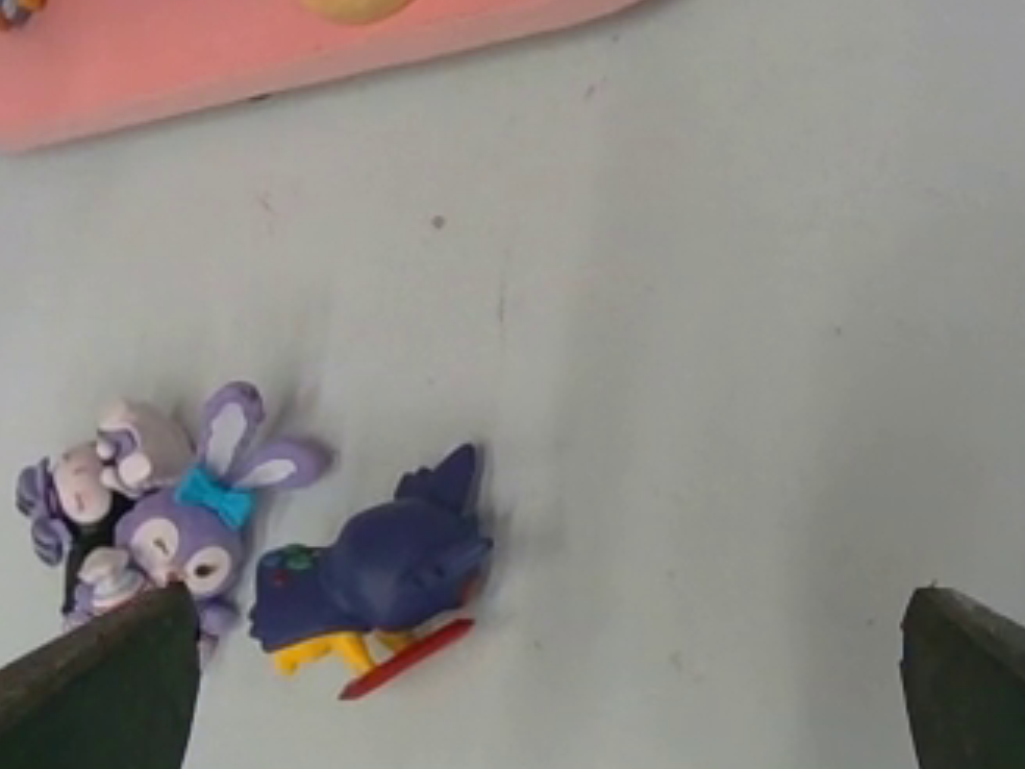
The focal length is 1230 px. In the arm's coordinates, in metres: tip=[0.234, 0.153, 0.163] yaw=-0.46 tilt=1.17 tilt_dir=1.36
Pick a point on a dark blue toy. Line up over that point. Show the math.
Dark blue toy: at (401, 570)
Spot straight below the gripper: (893, 665)
Gap right in the picture ≈ -0.111 m
Gap up in the picture ≈ 0.025 m
Picture right, in the arm's axes = (cos(yaw), sin(yaw)) = (cos(-0.46), sin(-0.46)) = (0.896, -0.444)
Picture up, in the arm's axes = (-sin(yaw), cos(yaw)) = (0.444, 0.896)
Move = gap right × picture right + gap up × picture up = -0.111 × (0.896, -0.444) + 0.025 × (0.444, 0.896) = (-0.088, 0.072) m
Target = tip + move = (0.234, 0.153) + (-0.088, 0.072) = (0.146, 0.225) m
Distance to move = √((-0.088)² + 0.072²) = 0.114 m
Lined up before moving (within 0.02 m)? 0.114 ≥ 0.02, so no
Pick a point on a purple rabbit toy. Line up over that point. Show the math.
Purple rabbit toy: at (185, 532)
Spot straight below the gripper: (893, 665)
Gap right in the picture ≈ -0.191 m
Gap up in the picture ≈ 0.043 m
Picture right, in the arm's axes = (cos(yaw), sin(yaw)) = (cos(-0.46), sin(-0.46)) = (0.896, -0.444)
Picture up, in the arm's axes = (-sin(yaw), cos(yaw)) = (0.444, 0.896)
Move = gap right × picture right + gap up × picture up = -0.191 × (0.896, -0.444) + 0.043 × (0.444, 0.896) = (-0.152, 0.123) m
Target = tip + move = (0.234, 0.153) + (-0.152, 0.123) = (0.082, 0.276) m
Distance to move = √((-0.152)² + 0.123²) = 0.196 m
Lined up before moving (within 0.02 m)? 0.196 ≥ 0.02, so no
